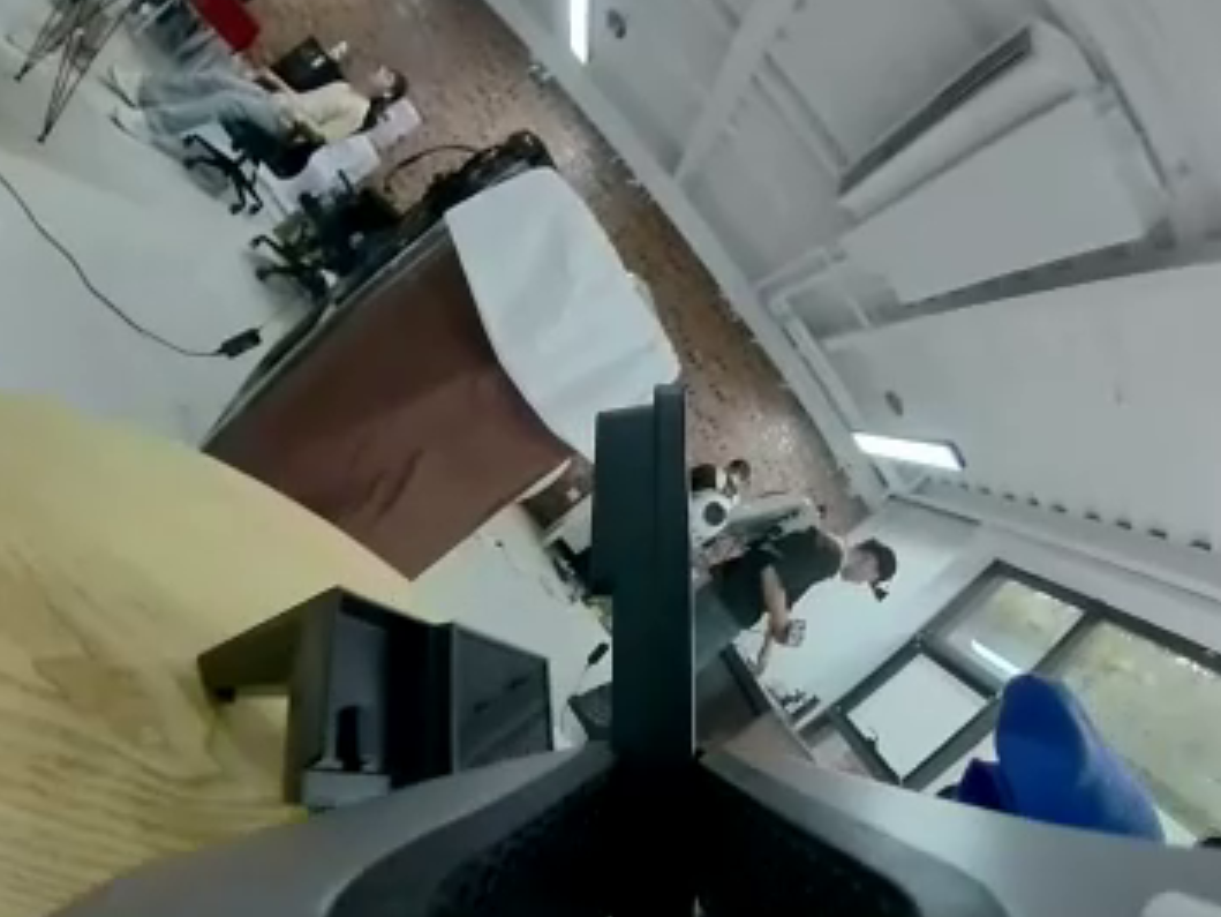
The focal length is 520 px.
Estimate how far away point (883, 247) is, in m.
2.362
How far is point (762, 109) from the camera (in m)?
2.783
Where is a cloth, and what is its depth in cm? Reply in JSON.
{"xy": [575, 330], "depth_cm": 74.2}
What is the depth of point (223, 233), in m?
2.082
